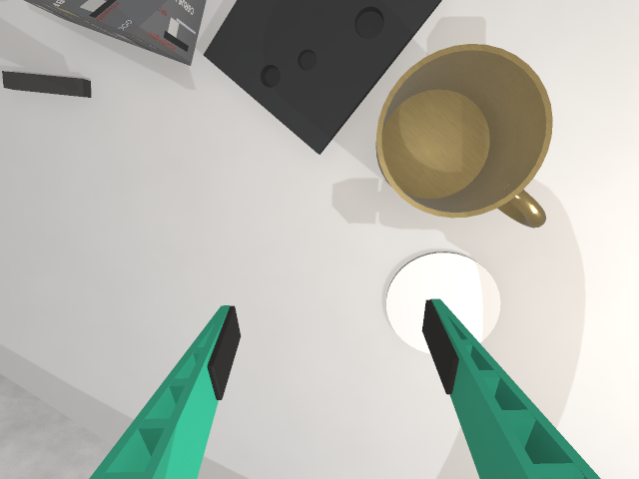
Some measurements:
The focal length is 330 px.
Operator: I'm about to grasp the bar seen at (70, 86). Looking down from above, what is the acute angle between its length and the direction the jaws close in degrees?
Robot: 9°
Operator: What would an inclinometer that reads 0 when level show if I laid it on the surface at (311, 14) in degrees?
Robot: 0°
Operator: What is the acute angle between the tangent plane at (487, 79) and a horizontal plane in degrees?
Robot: 90°
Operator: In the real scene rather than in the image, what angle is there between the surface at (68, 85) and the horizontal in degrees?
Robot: 0°
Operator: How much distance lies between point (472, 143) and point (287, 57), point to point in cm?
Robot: 16 centimeters
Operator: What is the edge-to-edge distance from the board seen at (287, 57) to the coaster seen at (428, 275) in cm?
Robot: 12 centimeters
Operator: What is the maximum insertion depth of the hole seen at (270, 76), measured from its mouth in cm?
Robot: 1 centimeter
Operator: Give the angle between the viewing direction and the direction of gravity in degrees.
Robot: 15°
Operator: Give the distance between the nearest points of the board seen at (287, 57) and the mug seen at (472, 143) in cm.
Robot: 2 centimeters
